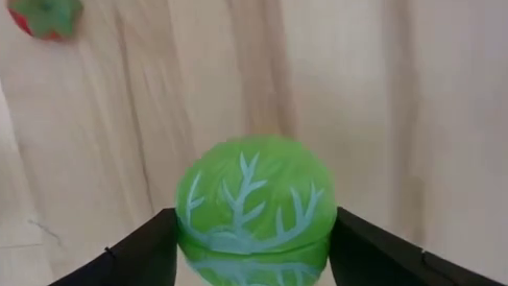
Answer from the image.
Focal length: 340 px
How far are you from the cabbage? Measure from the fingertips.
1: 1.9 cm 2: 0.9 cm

1: 1.9 cm

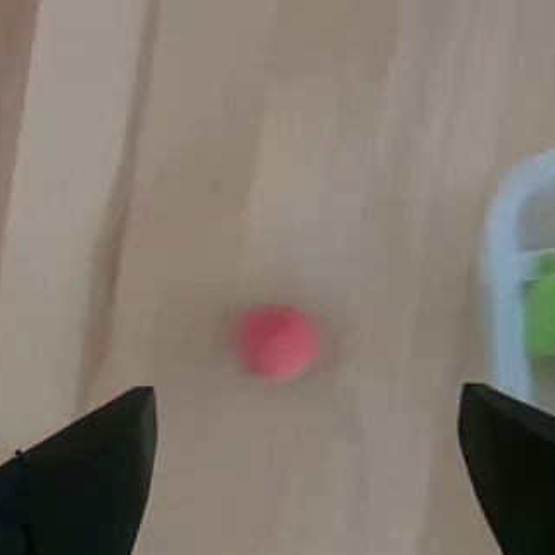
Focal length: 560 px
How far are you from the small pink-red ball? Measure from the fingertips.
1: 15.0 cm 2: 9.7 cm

2: 9.7 cm

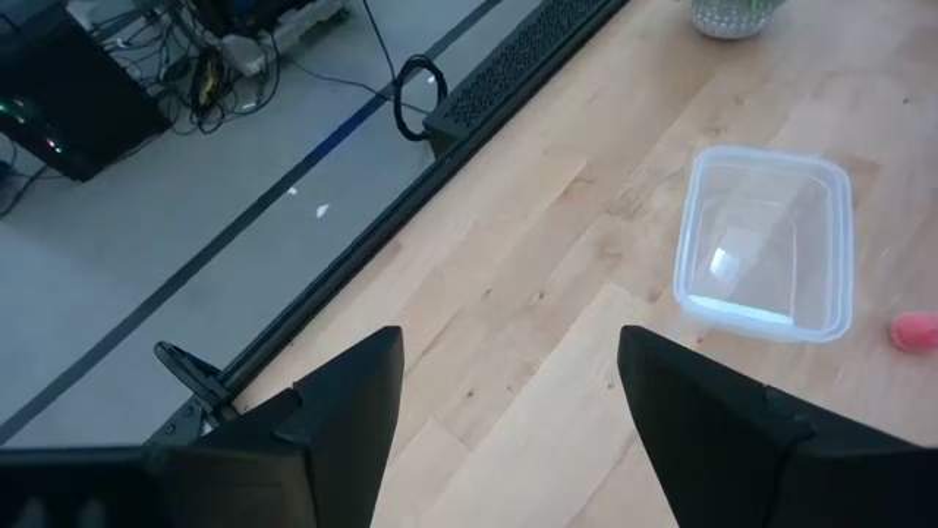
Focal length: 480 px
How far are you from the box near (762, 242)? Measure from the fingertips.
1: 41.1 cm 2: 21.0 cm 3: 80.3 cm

1: 41.1 cm

